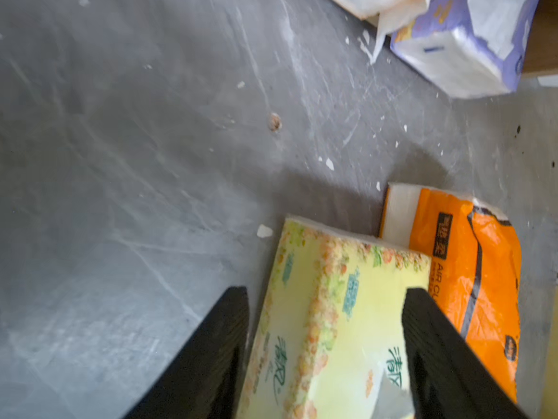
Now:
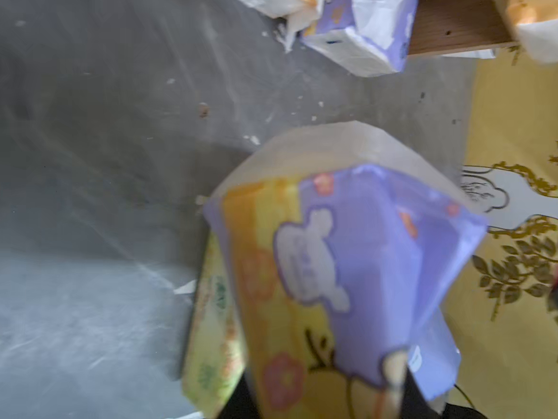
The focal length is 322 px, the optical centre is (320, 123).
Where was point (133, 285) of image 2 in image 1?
[176, 332]
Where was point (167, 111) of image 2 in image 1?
[234, 119]
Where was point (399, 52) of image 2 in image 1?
[515, 66]
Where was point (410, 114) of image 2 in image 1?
[505, 150]
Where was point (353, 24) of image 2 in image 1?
[466, 23]
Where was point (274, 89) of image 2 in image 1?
[355, 105]
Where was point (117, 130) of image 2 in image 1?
[176, 136]
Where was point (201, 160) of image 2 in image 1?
[267, 182]
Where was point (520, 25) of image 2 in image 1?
out of view
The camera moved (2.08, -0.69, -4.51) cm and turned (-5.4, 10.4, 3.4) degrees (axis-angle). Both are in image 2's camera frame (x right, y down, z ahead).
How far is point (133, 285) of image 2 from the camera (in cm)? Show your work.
Match in image 1: (176, 332)
Lens distortion: small, but non-square pixels can throw off triangulation
Estimated depth ~ 19.1 cm
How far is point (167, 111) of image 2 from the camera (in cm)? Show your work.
Match in image 1: (234, 119)
Lens distortion: small
With the camera's turn undone = (234, 119) rotated by (5.4, -10.4, -3.4) degrees = (166, 94)
Shift in y = 94 - 111 = -17 px
Pixels from centre = 94 - 123 = -29 px
Depth = (focal length * move down - pixels from centre * move ahead) / shift = (322 * (-0.69) - (-29) * (-4.51)) / (-17) = (-222.18 - 130.79) / (-17) = -352.97 / (-17) = 20.8 cm
